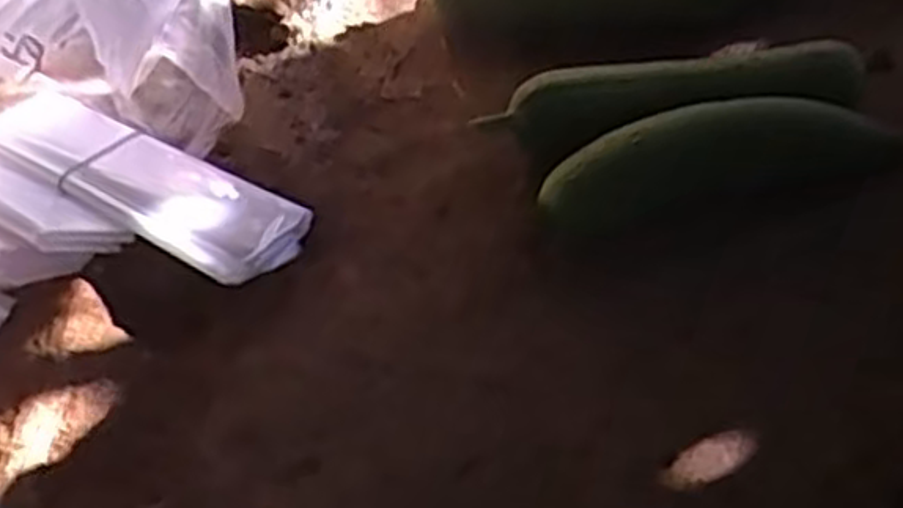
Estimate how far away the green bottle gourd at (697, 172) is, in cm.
61.3
